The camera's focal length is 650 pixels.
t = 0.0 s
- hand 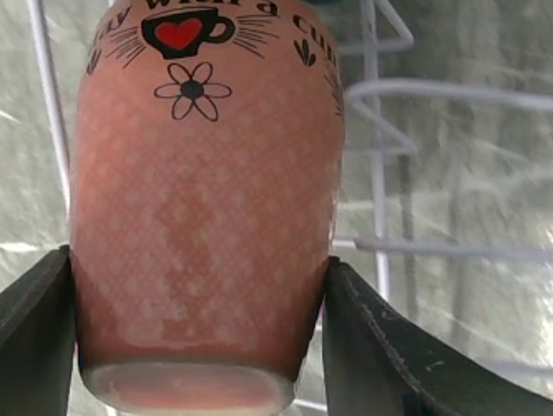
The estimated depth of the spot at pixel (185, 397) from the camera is 129 mm.
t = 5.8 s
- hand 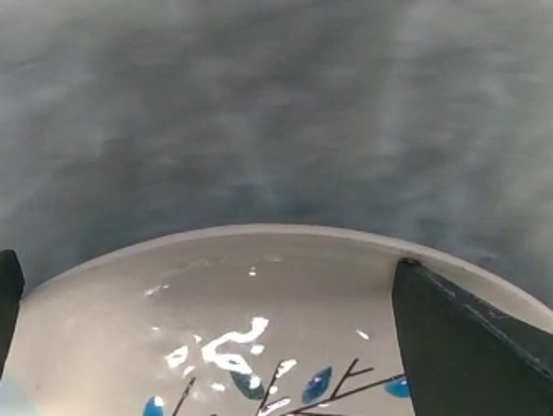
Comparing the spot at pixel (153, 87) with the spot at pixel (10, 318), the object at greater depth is the spot at pixel (153, 87).
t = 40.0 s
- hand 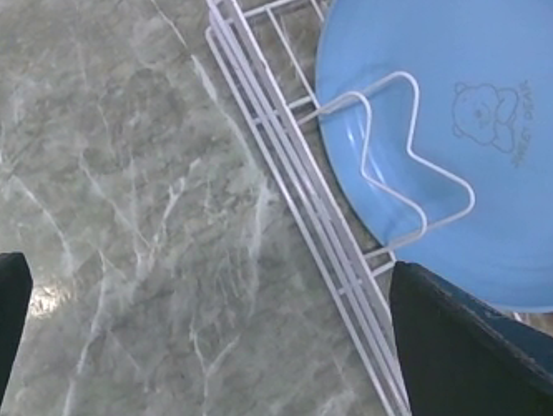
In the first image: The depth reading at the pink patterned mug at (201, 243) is 119 mm.
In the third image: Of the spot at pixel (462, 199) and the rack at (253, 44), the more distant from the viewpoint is the spot at pixel (462, 199).
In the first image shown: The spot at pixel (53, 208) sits 301 mm from the camera.
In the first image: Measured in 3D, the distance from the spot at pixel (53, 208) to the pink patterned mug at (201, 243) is 204 mm.
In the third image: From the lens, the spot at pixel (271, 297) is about 391 mm away.
